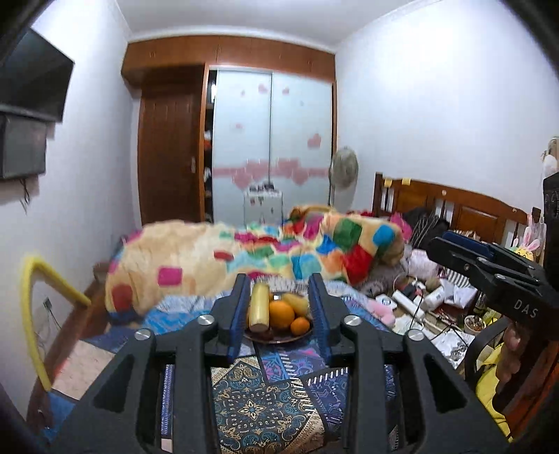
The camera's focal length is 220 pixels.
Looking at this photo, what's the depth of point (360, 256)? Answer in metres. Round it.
about 0.82 metres
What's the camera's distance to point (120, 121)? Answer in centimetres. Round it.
about 173 centimetres
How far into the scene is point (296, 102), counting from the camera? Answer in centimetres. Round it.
about 215 centimetres
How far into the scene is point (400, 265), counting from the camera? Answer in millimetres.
about 927 millimetres
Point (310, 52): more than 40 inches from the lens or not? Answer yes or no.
yes
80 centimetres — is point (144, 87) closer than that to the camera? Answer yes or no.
no
